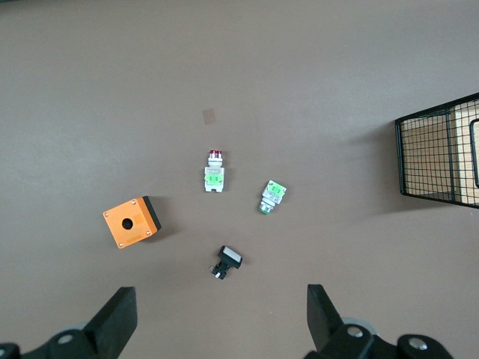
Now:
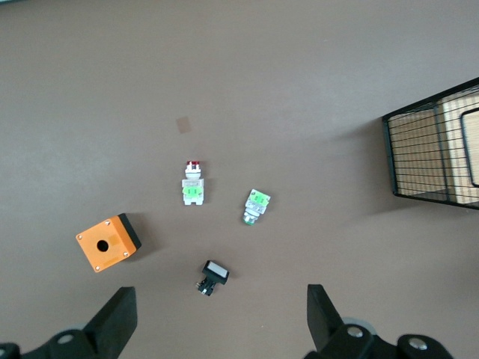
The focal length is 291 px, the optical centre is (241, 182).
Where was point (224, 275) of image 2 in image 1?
[238, 260]
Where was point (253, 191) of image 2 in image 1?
[270, 181]
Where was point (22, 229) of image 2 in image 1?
[51, 205]
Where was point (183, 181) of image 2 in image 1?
[206, 168]
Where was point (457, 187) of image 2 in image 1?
[463, 188]
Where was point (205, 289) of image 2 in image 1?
[219, 273]
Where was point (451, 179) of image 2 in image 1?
[458, 180]
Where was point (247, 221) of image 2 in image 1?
[263, 209]
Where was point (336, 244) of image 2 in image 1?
[344, 237]
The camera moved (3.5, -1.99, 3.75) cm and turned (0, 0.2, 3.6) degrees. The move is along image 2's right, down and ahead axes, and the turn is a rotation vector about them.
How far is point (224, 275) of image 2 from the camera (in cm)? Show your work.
Same point in image 1: (238, 260)
Lens distortion: small
Corrected for the turn = (238, 260) rotated by (0, -0.2, -3.6) degrees = (242, 260)
Disparity in x = 242 − 224 = 18 px
Pixels from centre = 242 − 241 = 1 px
Depth = (focal length × move right − pixels from centre × move ahead) / disparity = (291 × 3.5 − 1 × 3.75) / 18 = (1018.5 − 3.75) / 18 = 1014.75 / 18 = 56.4 cm
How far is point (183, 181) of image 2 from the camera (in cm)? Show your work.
Same point in image 1: (206, 168)
Lens distortion: small
Corrected for the turn = (206, 168) rotated by (0, -0.2, -3.6) degrees = (204, 170)
Disparity in x = 204 − 183 = 21 px
Pixels from centre = 204 − 241 = -37 px
Depth = (focal length × move right − pixels from centre × move ahead) / disparity = (291 × 3.5 − (-37) × 3.75) / 21 = (1018.5 − (-138.75)) / 21 = 1157.25 / 21 = 55.1 cm
